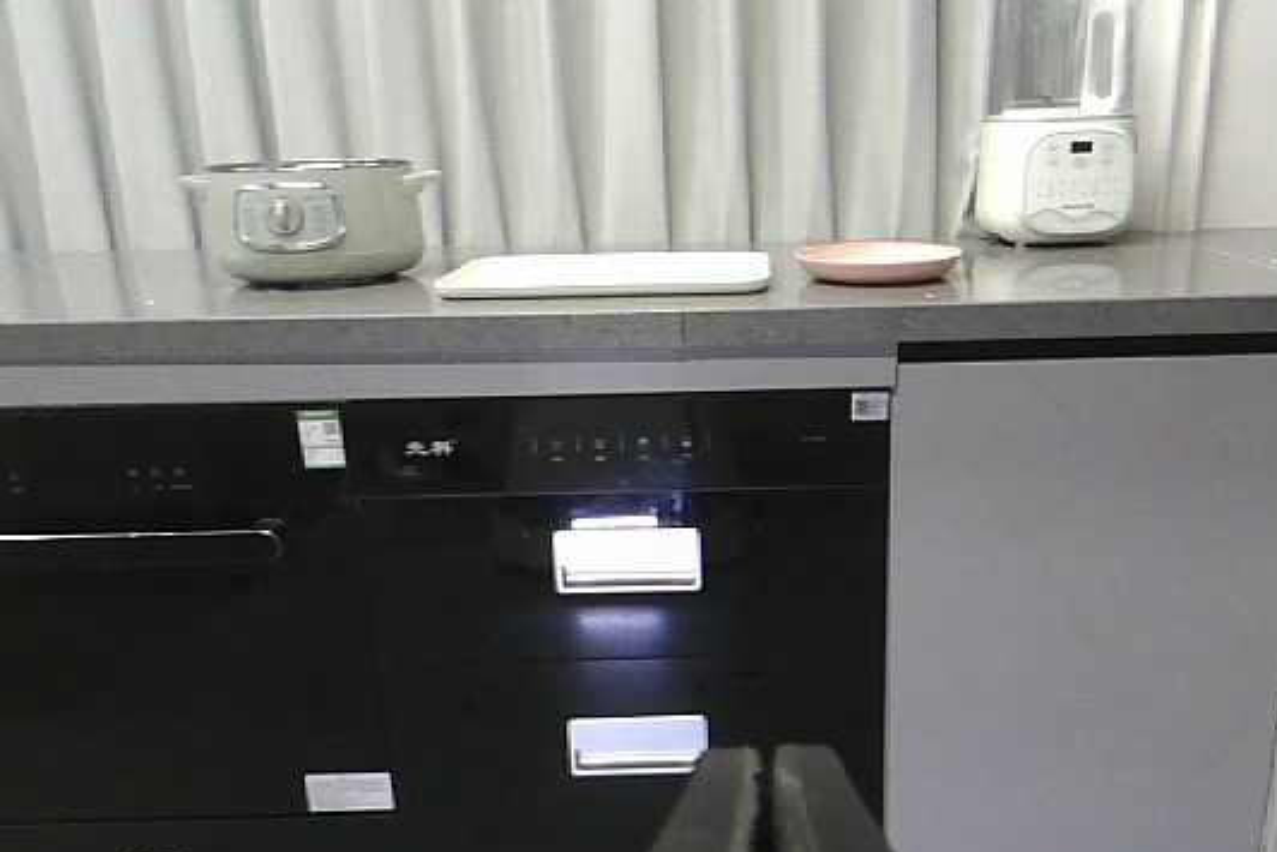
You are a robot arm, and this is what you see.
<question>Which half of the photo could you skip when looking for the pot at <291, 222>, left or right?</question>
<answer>right</answer>
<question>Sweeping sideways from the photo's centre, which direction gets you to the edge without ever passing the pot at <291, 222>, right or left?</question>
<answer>right</answer>
